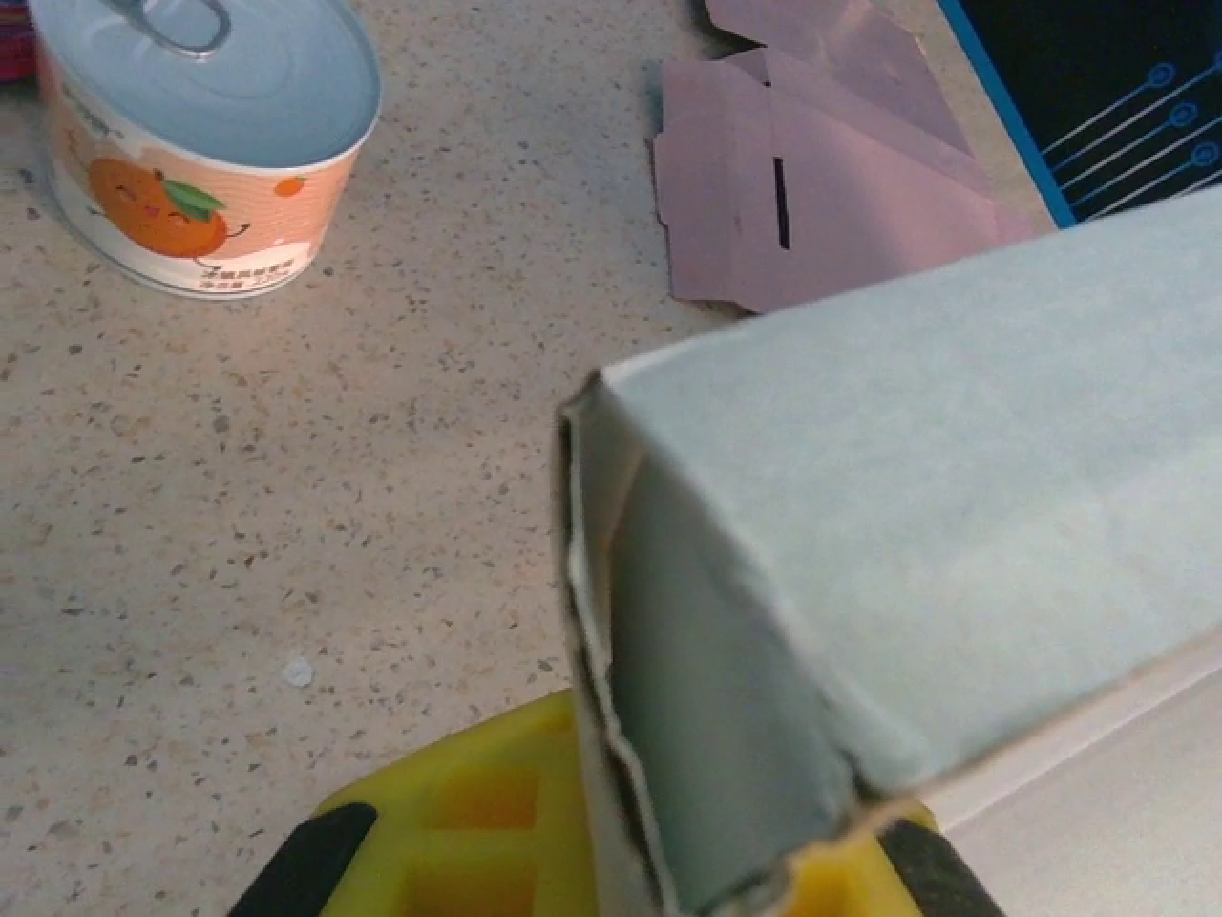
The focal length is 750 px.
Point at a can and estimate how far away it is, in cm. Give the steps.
Pixel: (210, 123)
Edge pixels: (48, 149), (358, 149)
Apparent size = 358 - 48 = 310 px
Real size ~ 7.4 cm
Distance from the camera = focal length * real size / apparent size = 750 * 7.4 / 310 = 17.9 cm
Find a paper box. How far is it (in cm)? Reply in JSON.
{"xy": [875, 526], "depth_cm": 5.0}
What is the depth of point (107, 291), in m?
0.201
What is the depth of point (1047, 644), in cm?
4.6
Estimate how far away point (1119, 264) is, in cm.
6.7
